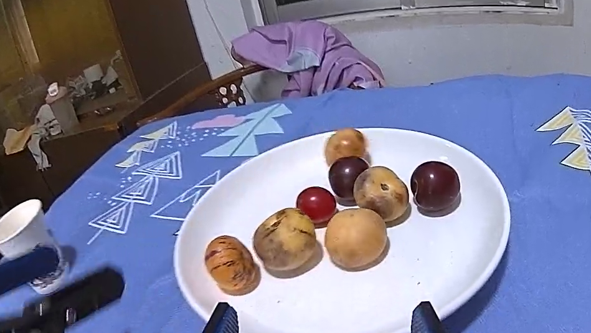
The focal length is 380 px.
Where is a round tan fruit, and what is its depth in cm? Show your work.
Location: (355, 237)
Edges: (324, 246), (386, 233)
Size in the image = sqrt((386 - 324)^2 + (246 - 233)^2) = 63 px
Physical size ≈ 4.4 cm
Distance from the camera = focal length * physical size / size in the image = 380 * 4.4 / 63 = 26.5 cm
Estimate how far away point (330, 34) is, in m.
1.00
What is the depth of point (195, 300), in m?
0.23
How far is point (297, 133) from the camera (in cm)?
47.2
